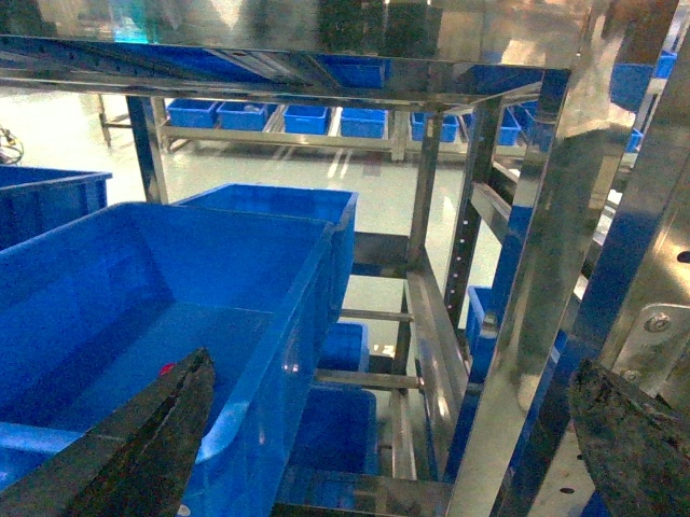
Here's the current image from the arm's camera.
Is pixel (x=511, y=257) more than 60 centimetres from where the picture was taken? (yes/no) Answer: No
Is pixel (x=547, y=295) more than 10 centimetres from where the picture was taken? (yes/no) Answer: Yes
Is pixel (x=36, y=304) more than 90 centimetres from where the picture was taken? (yes/no) Answer: No
Is pixel (x=466, y=242) more than 140 centimetres from where the picture was taken? (yes/no) Answer: No
Is pixel (x=458, y=212) more than 200 centimetres from where the picture was taken? (yes/no) Answer: No
Is pixel (x=132, y=417) more than 20 centimetres from where the picture was taken? (yes/no) Answer: No
depth from camera for pixel (x=57, y=259)
Measure in centimetres. Leave out the unit. Answer: 51.5
